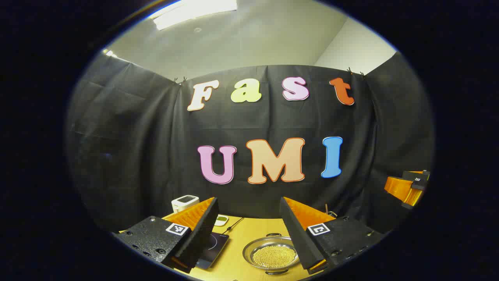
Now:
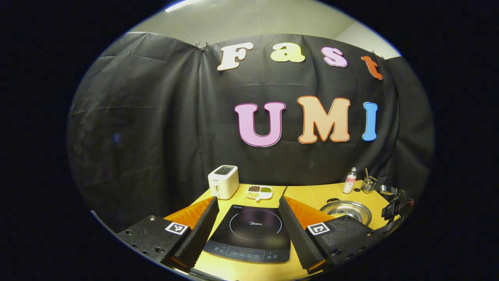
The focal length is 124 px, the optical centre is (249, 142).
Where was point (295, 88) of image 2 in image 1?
[247, 131]
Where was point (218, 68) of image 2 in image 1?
[188, 108]
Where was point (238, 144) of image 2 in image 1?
[201, 179]
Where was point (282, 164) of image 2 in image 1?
[236, 199]
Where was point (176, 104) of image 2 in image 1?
[152, 140]
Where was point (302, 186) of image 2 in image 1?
[257, 220]
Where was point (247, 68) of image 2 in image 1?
[209, 110]
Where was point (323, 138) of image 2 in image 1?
[273, 179]
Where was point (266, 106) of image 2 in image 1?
[220, 149]
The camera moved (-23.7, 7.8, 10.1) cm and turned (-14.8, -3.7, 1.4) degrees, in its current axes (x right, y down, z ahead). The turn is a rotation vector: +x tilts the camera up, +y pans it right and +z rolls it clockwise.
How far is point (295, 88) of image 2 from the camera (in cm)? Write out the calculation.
Same point in image 1: (247, 131)
Lens distortion: too large to triangulate
Estimated depth ≈ 63.9 cm
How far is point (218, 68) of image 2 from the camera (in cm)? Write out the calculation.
Same point in image 1: (188, 108)
Lens distortion: too large to triangulate
Estimated depth ≈ 75.0 cm
